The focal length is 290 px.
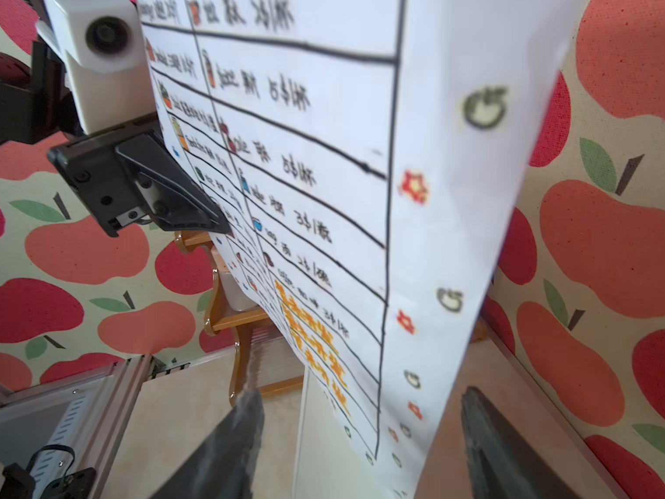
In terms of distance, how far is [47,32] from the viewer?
0.484 ft

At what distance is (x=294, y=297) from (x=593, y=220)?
0.399m

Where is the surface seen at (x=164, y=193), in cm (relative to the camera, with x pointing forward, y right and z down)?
(18.5, -9.9, -3.2)

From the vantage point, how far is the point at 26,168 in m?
0.503

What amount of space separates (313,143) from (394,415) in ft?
0.317

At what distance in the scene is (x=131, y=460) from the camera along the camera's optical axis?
1.766 ft

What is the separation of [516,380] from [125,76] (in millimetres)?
621

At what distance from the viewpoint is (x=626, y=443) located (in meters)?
0.352

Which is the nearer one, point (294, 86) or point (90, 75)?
point (294, 86)

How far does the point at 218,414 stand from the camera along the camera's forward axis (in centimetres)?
57.1

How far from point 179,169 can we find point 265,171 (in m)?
0.102

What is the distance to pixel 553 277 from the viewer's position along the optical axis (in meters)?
0.412

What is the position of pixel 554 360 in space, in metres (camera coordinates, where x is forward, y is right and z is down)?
(0.444, 0.359, 0.166)

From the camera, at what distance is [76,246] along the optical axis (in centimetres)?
57.7

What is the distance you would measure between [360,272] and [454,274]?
1.17 inches

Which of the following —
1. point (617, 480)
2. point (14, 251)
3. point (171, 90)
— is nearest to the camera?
point (171, 90)

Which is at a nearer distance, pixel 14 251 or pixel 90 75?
pixel 90 75

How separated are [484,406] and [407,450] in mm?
47

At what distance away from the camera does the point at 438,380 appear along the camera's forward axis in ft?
0.263

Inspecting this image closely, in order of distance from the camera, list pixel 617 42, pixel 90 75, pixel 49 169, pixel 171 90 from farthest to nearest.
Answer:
pixel 49 169 → pixel 617 42 → pixel 90 75 → pixel 171 90

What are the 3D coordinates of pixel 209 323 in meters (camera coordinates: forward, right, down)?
(0.513, -0.199, 0.113)

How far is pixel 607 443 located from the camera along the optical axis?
1.242 feet
